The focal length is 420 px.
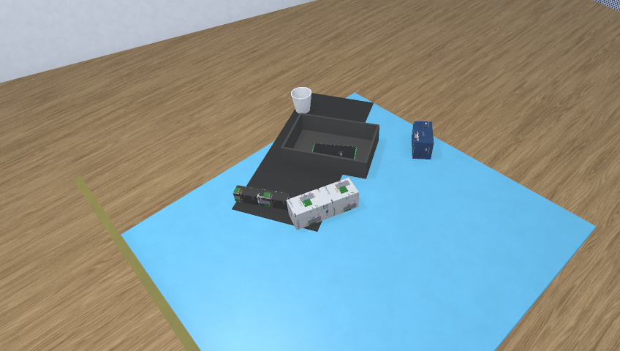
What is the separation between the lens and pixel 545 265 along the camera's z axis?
1.133 metres

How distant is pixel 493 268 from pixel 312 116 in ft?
2.589

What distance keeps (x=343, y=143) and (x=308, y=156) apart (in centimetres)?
17.9

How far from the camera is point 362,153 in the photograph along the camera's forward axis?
1.483 metres

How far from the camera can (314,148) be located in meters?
1.505

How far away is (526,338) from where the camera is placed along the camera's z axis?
1.786 meters

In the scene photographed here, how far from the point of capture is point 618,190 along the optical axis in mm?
2305

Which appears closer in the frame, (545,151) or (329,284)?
(329,284)

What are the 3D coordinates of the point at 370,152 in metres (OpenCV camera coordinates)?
(0.200, -0.076, 1.378)

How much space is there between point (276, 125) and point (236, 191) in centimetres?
162.3

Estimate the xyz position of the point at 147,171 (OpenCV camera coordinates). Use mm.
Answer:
(-1047, -26, 2681)

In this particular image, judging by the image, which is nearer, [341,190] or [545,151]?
[341,190]

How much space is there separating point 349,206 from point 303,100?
0.519 metres

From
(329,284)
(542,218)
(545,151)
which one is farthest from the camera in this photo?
(545,151)

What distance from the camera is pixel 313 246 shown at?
1227 mm

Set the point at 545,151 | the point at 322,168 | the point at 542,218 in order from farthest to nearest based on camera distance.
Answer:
1. the point at 545,151
2. the point at 322,168
3. the point at 542,218

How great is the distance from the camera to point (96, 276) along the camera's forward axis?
2156 mm

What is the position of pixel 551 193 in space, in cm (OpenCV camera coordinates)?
(134.9, 10.0, 232.4)

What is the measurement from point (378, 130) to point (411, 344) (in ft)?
2.392

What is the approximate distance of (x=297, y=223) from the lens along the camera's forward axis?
1.249 metres

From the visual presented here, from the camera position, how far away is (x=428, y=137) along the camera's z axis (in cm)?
141.0

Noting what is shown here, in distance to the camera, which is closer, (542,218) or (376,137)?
(542,218)

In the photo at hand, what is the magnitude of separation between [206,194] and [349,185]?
48.7 centimetres
